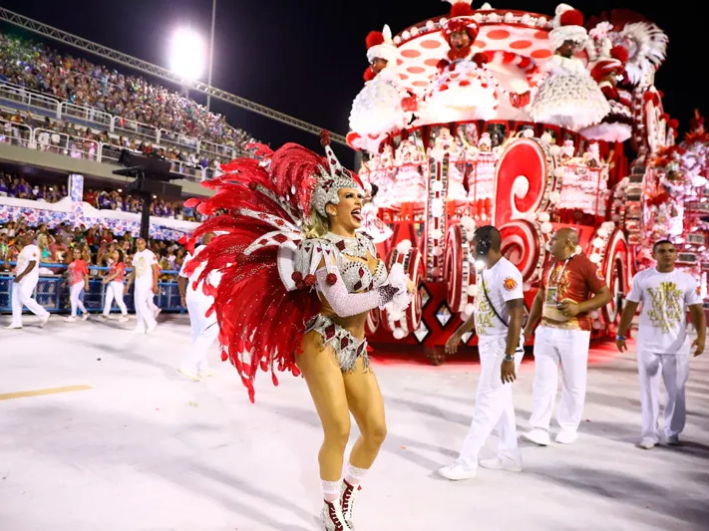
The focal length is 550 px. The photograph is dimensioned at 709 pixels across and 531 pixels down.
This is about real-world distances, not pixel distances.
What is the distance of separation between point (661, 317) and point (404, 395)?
281 cm

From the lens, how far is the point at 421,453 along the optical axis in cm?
428

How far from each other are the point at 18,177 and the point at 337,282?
21.2 meters

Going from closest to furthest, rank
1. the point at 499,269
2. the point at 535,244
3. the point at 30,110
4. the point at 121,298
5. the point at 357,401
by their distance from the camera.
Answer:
the point at 357,401
the point at 499,269
the point at 535,244
the point at 121,298
the point at 30,110

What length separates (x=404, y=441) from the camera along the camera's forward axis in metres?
4.57

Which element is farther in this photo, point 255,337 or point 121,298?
point 121,298

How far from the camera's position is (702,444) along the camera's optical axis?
4.94 m

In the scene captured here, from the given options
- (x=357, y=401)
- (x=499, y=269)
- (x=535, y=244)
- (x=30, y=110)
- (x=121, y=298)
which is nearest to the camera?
(x=357, y=401)

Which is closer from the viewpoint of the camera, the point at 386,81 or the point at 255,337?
the point at 255,337

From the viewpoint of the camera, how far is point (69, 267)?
12.4 m

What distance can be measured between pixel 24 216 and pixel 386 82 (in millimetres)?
14003

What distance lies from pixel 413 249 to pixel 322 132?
597 centimetres

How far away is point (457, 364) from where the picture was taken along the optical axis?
9055mm

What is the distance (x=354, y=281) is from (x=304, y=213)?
611mm

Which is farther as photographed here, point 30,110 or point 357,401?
point 30,110

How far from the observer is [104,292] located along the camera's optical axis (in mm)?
14253

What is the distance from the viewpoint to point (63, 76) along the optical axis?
2363 cm

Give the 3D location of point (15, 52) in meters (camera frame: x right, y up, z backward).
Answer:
(-14.23, 8.96, -22.64)

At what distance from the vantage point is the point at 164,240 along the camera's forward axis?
21.8 m

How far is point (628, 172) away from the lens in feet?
37.7

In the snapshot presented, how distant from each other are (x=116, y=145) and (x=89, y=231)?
19.8 feet

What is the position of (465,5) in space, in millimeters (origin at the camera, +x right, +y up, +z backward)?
(1851, 4359, -9264)

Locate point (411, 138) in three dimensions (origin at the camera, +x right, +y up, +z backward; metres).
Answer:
(1.03, 2.31, -10.06)
